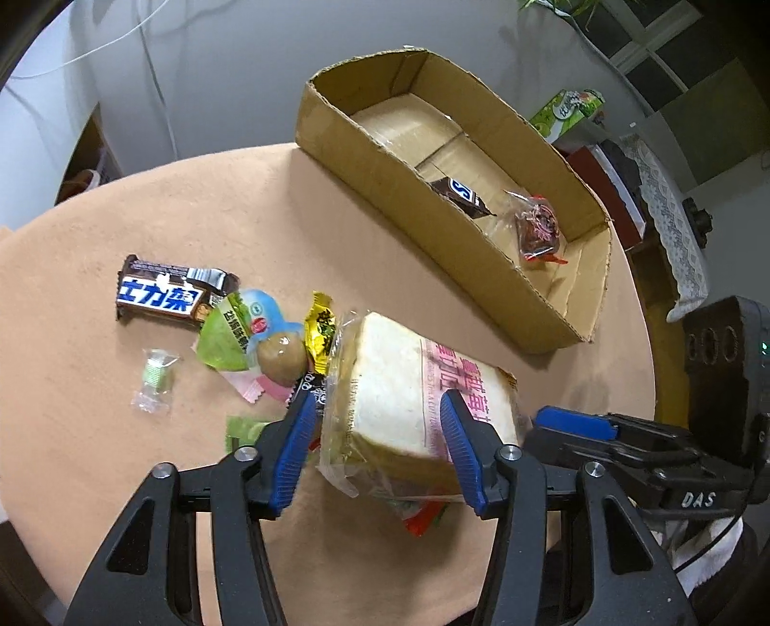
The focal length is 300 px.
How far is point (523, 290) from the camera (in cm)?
16.0
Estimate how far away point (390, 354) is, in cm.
14.1
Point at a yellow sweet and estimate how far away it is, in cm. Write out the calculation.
Location: (320, 332)
Endpoints: (319, 292), (319, 374)
Size in the image = 374 - 292 = 82 px
Physical size ≈ 4.4 cm
Depth = focal length * physical size / size in the image = 300 * 4.4 / 82 = 16.1 cm
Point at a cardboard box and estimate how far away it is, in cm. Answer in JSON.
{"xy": [337, 130], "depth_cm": 15.3}
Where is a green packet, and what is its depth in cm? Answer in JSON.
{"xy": [231, 332], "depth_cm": 13.8}
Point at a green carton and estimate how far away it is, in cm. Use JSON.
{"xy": [568, 111], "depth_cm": 54.0}
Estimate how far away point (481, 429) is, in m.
0.09
